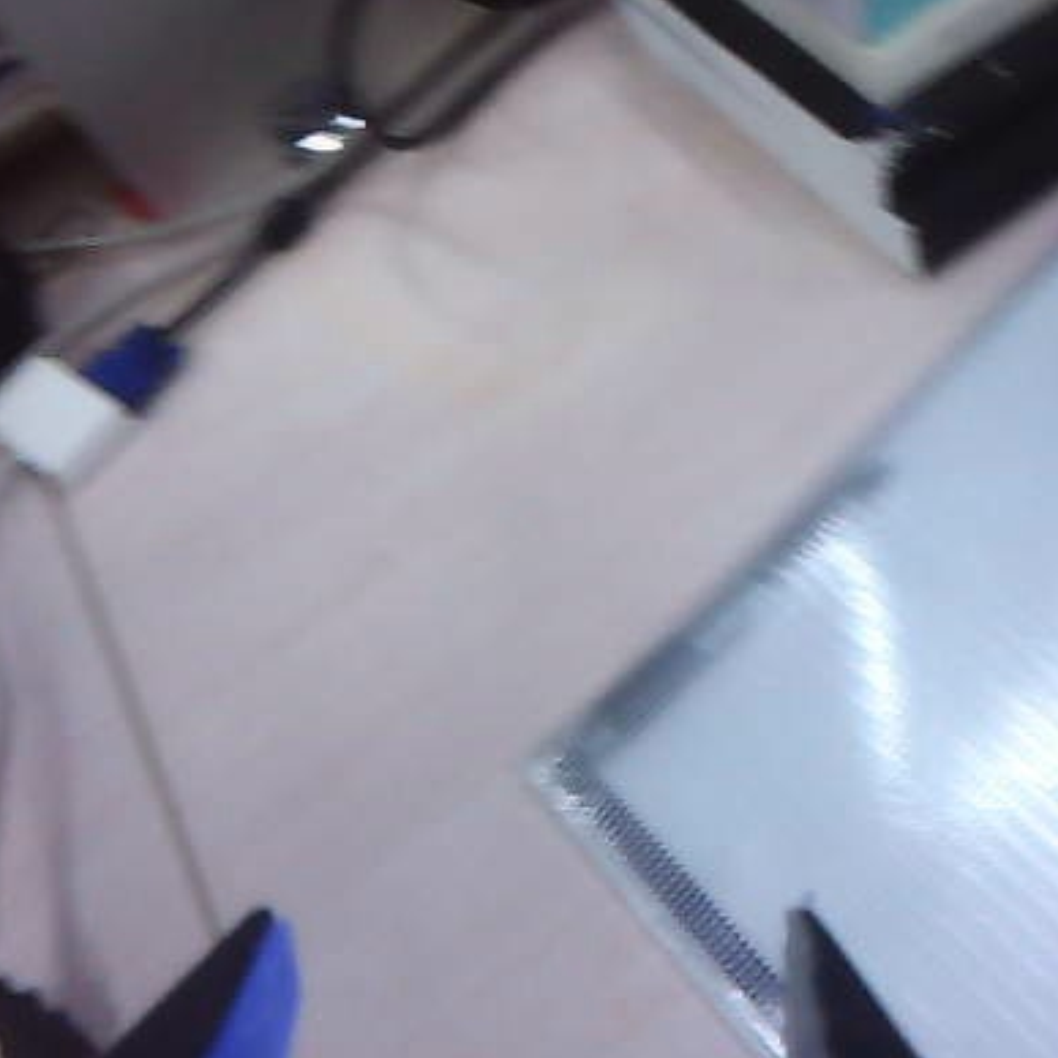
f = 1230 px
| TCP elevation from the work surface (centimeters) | 25 |
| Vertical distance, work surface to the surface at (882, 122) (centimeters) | 5 |
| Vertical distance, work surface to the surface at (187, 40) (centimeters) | 8 |
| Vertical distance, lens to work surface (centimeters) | 35 |
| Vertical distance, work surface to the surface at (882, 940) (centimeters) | 0 |
